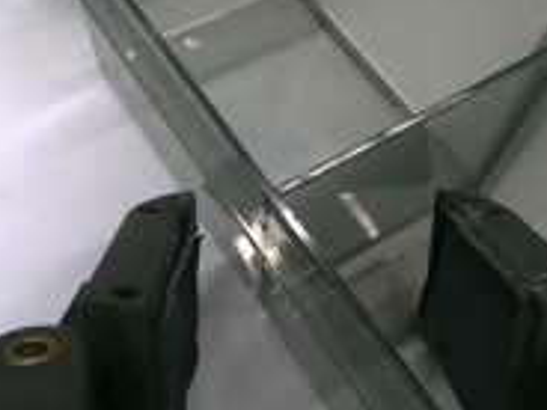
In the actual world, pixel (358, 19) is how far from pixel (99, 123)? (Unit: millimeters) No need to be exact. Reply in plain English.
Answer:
About 55 millimeters, straight-line.
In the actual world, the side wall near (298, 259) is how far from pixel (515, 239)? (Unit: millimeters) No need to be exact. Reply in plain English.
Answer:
About 29 millimeters, straight-line.
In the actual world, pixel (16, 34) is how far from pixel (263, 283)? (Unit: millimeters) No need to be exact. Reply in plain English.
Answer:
About 79 millimeters, straight-line.
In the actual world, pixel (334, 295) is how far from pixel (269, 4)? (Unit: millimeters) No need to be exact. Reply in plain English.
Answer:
About 93 millimeters, straight-line.
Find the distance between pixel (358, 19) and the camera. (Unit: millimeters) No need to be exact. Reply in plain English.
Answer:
Looks like 130 millimeters.
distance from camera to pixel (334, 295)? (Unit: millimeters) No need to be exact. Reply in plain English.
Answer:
About 68 millimeters from the camera.
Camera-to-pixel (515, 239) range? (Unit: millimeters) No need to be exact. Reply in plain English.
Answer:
It's roughly 80 millimeters from the lens.
